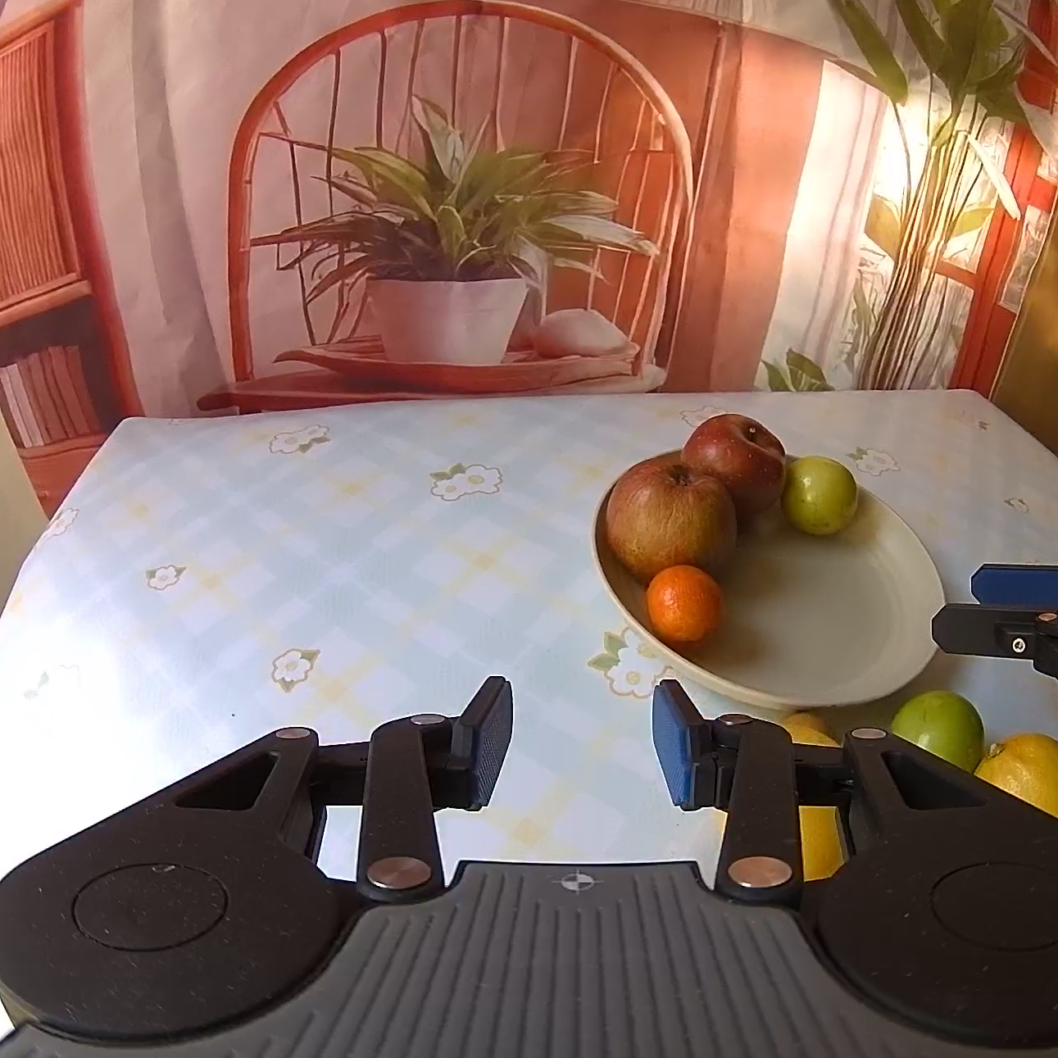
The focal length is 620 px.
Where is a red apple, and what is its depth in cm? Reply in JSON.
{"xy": [735, 462], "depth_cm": 31.1}
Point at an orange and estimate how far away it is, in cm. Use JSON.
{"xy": [683, 604], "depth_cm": 25.7}
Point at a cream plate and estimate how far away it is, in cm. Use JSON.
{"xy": [837, 641], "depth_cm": 28.9}
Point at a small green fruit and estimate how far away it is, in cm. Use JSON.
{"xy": [819, 495], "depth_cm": 32.7}
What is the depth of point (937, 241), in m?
0.54
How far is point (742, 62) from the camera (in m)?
0.39
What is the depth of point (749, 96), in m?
0.41
